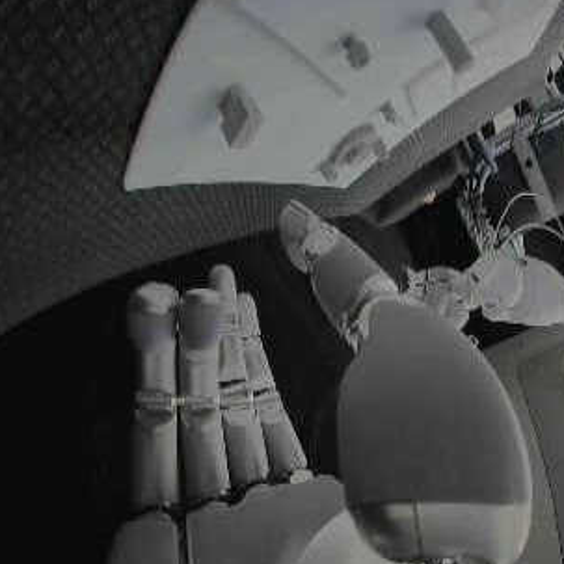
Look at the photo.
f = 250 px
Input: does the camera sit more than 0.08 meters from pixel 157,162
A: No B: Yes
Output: B
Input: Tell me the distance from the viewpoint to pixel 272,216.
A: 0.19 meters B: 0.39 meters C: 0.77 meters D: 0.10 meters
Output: B
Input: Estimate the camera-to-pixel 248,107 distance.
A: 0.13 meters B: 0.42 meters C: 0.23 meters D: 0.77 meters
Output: A
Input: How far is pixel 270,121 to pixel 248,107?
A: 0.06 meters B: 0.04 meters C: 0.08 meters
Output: A
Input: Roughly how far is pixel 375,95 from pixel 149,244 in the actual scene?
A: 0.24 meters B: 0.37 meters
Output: A
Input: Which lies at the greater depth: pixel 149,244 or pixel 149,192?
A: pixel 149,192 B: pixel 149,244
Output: B
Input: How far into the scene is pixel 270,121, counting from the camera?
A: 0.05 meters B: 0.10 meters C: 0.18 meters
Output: C
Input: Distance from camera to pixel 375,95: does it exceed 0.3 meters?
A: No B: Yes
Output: A
